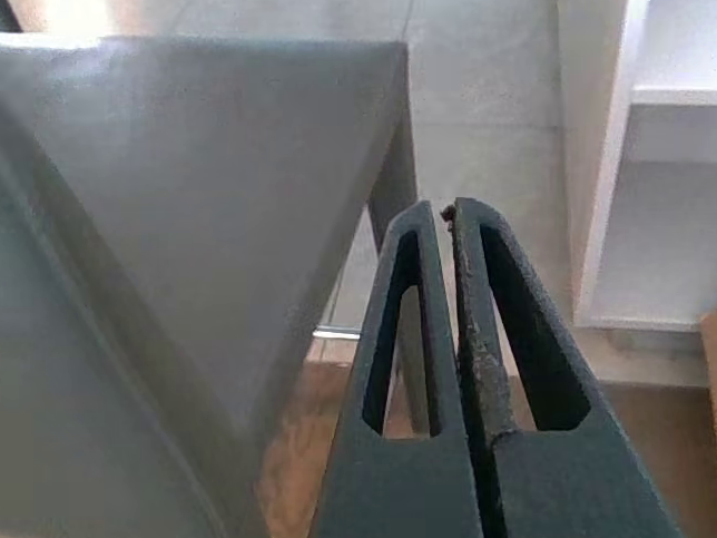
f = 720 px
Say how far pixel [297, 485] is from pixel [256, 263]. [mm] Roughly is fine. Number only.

596

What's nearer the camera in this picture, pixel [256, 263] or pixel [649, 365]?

pixel [256, 263]

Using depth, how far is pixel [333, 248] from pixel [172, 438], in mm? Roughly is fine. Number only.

220

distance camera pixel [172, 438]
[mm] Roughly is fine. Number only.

250

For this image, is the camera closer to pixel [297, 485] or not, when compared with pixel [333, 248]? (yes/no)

No.

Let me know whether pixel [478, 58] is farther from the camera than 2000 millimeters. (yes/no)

No.

